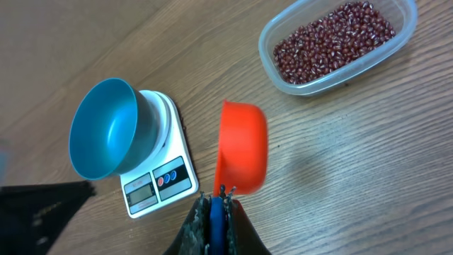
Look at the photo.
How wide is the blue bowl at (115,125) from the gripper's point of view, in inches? 6.5 in
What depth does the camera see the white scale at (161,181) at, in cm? 38.9 cm
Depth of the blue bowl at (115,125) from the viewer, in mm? 440 mm
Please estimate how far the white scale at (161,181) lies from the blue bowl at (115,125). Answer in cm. 14.9 cm
